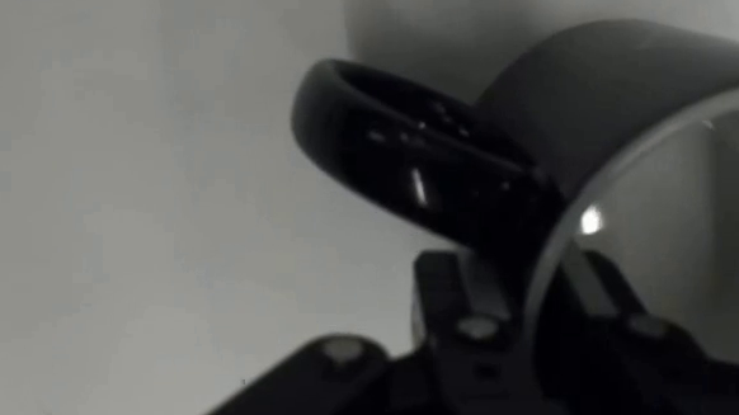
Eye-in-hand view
Operator: Measure longest side of the glossy black handle at (395, 138).
Robot: ~49 millimeters
Operator: Find the distance between the glossy black handle at (395, 138) and the camera.
Robot: ~149 millimeters
